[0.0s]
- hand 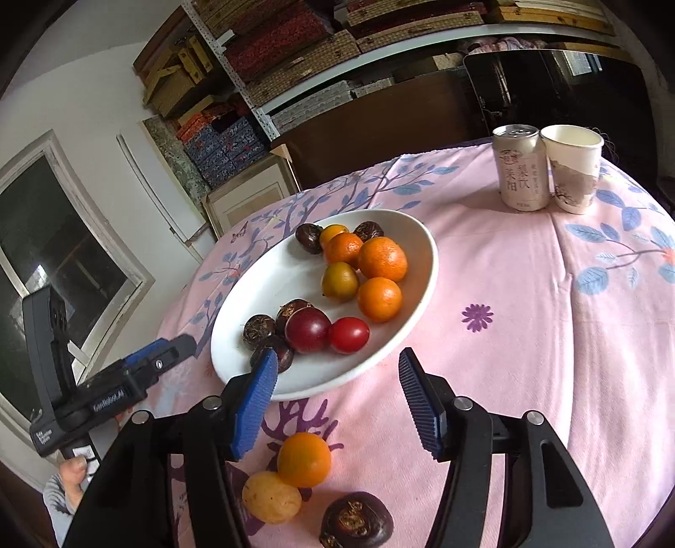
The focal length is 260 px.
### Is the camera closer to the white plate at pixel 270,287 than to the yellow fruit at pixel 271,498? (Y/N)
N.

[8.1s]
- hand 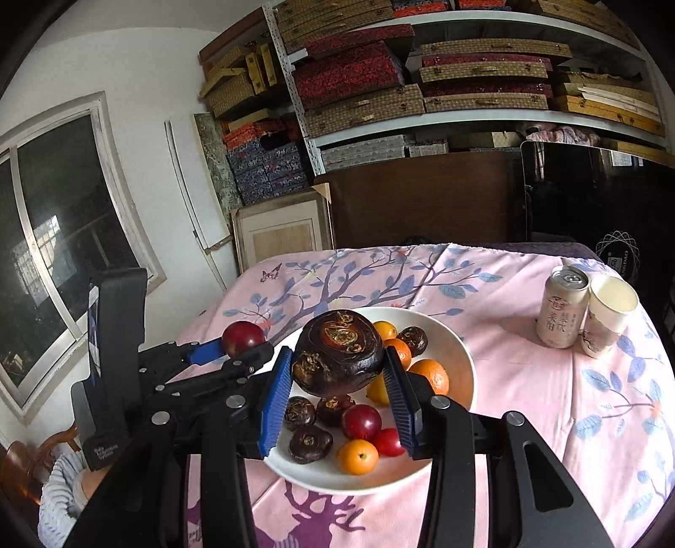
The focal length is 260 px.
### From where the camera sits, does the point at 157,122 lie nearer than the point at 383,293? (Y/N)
N.

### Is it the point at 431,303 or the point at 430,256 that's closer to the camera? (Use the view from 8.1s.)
The point at 431,303.

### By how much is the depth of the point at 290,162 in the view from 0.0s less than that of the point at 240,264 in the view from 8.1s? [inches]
15.9 inches.

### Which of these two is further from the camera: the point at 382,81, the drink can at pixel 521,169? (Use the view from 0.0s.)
The point at 382,81.

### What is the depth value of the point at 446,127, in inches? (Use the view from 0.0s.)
32.1 inches.

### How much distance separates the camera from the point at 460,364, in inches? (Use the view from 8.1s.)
9.9 inches.

